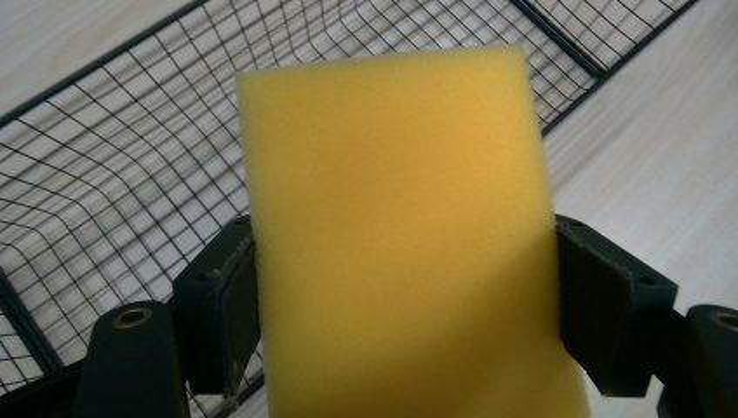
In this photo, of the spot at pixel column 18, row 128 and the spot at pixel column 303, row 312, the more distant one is the spot at pixel column 18, row 128.
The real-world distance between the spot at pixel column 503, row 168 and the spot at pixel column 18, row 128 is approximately 290 millimetres.
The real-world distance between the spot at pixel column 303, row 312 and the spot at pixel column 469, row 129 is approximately 49 millimetres.
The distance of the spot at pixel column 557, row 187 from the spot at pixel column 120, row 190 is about 265 millimetres.
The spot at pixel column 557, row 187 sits 234 millimetres from the camera.
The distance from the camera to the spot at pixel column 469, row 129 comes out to 76 millimetres.
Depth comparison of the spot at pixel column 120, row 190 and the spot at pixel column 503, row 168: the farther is the spot at pixel column 120, row 190.
